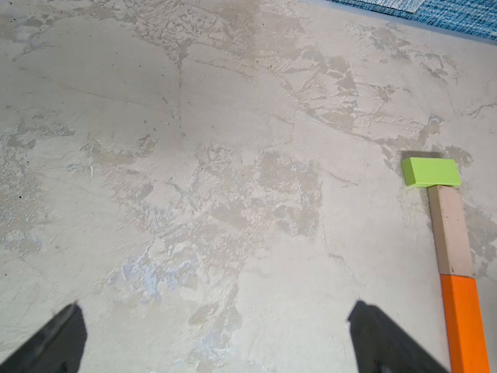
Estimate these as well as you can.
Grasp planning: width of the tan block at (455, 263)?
3.7 centimeters
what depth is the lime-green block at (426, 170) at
33.5 centimeters
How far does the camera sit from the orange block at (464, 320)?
28.9 centimeters
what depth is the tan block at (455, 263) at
30.9 centimeters
